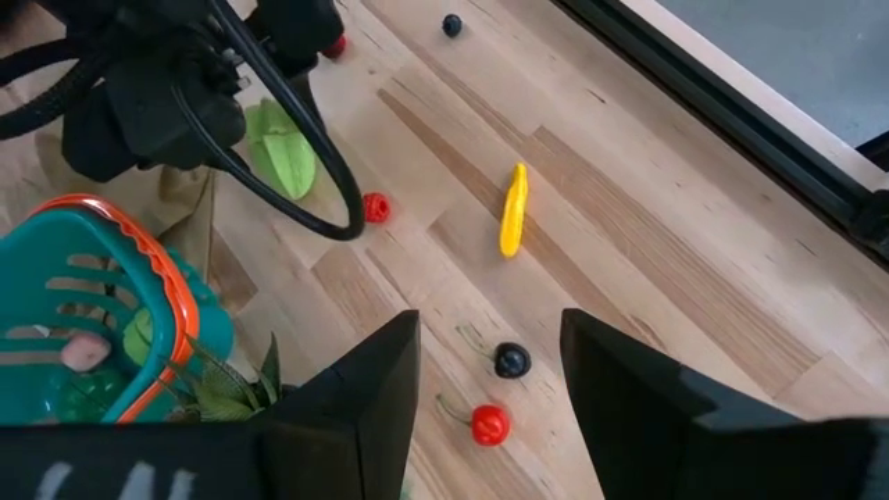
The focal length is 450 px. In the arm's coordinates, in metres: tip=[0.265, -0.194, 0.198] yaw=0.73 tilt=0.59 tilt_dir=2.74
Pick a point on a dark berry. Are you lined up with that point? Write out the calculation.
Dark berry: pixel (510, 354)
Where the gripper would land: (551, 328)
Gap right in the picture ≈ -0.025 m
Gap up in the picture ≈ -0.016 m
Picture right, in the arm's axes = (cos(yaw), sin(yaw)) = (cos(0.73), sin(0.73)) = (0.745, 0.667)
Picture up, in the arm's axes = (-sin(yaw), cos(yaw)) = (-0.667, 0.745)
Move = gap right × picture right + gap up × picture up = -0.025 × (0.745, 0.667) + (-0.016) × (-0.667, 0.745) = (-0.008, -0.029) m
Goal = tip + move = (0.265, -0.194) + (-0.008, -0.029) = (0.257, -0.223) m
Length of the move = √((-0.008)² + (-0.029)²) = 0.030 m
Lined up (within 0.02 m)? 0.030 ≥ 0.02, so no
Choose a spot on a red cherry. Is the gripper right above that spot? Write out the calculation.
Red cherry: pixel (489, 415)
Where the gripper would land: (551, 328)
Gap right in the picture ≈ -0.041 m
Gap up in the picture ≈ -0.057 m
Picture right, in the arm's axes = (cos(yaw), sin(yaw)) = (cos(0.73), sin(0.73)) = (0.745, 0.667)
Picture up, in the arm's axes = (-sin(yaw), cos(yaw)) = (-0.667, 0.745)
Move = gap right × picture right + gap up × picture up = -0.041 × (0.745, 0.667) + (-0.057) × (-0.667, 0.745) = (0.007, -0.070) m
Goal = tip + move = (0.265, -0.194) + (0.007, -0.070) = (0.272, -0.264) m
Length of the move = √(0.007² + (-0.070)²) = 0.070 m
Lined up (within 0.02 m)? 0.070 ≥ 0.02, so no
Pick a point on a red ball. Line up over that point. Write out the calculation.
Red ball: pixel (375, 199)
Where the gripper would land: (551, 328)
Gap right in the picture ≈ -0.121 m
Gap up in the picture ≈ 0.092 m
Picture right, in the arm's axes = (cos(yaw), sin(yaw)) = (cos(0.73), sin(0.73)) = (0.745, 0.667)
Picture up, in the arm's axes = (-sin(yaw), cos(yaw)) = (-0.667, 0.745)
Move = gap right × picture right + gap up × picture up = -0.121 × (0.745, 0.667) + 0.092 × (-0.667, 0.745) = (-0.152, -0.012) m
Goal = tip + move = (0.265, -0.194) + (-0.152, -0.012) = (0.113, -0.206) m
Length of the move = √((-0.152)² + (-0.012)²) = 0.152 m
Lined up already (within 0.02 m)? 0.152 ≥ 0.02, so no
